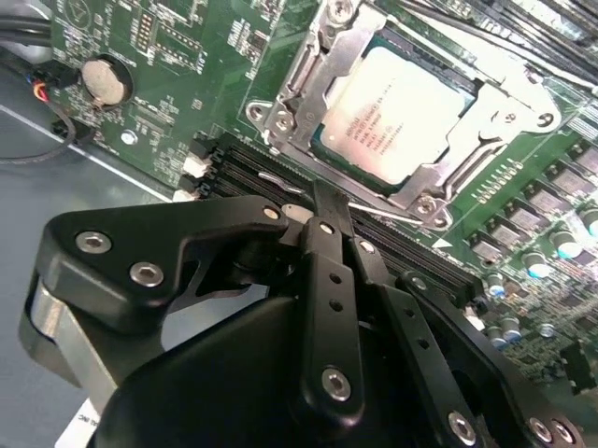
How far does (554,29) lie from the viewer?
115 millimetres

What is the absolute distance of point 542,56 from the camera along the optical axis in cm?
12.0

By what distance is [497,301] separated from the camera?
18.5 centimetres

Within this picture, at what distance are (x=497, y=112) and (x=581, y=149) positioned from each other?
35 mm

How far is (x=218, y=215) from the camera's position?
0.100m

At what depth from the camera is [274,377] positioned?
6.9cm

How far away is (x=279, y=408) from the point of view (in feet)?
0.208

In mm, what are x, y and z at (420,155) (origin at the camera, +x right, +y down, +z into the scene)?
(48, -26, 145)

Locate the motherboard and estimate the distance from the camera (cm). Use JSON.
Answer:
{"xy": [187, 55], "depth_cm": 15.2}

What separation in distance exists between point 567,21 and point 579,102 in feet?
0.092

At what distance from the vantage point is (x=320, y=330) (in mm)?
74

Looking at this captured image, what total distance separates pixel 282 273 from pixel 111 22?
12.8 cm

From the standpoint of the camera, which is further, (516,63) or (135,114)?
(135,114)

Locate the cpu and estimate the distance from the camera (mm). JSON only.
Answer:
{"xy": [397, 118], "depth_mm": 138}

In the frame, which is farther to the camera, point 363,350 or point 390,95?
point 390,95

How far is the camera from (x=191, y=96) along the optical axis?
0.163 metres

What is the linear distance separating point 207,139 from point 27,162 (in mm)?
83

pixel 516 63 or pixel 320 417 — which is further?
pixel 516 63

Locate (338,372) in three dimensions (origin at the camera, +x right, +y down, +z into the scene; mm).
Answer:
(7, 27, 67)
